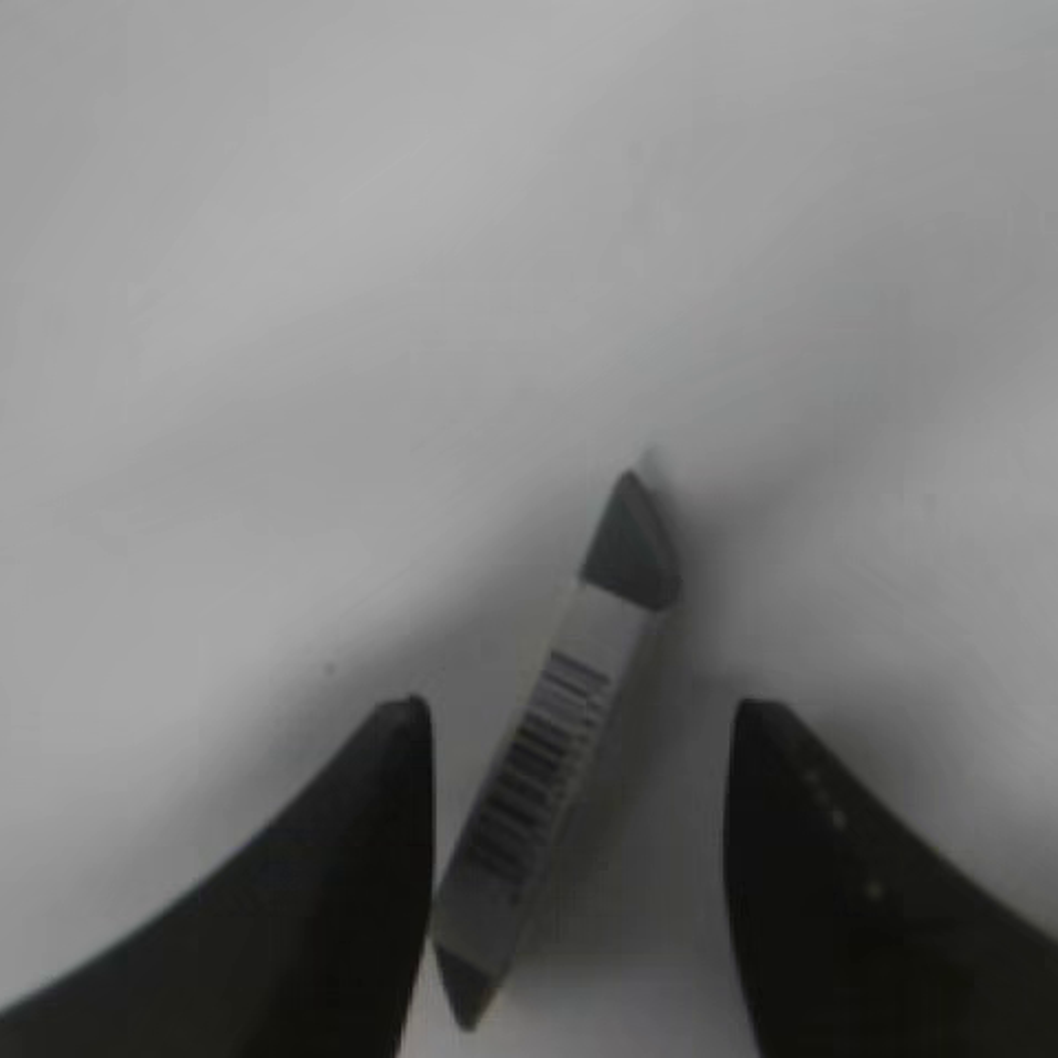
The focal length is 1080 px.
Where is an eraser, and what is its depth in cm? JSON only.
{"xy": [556, 761], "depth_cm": 12.2}
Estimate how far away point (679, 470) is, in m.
0.133
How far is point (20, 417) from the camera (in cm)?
15.5
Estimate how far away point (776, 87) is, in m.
0.133
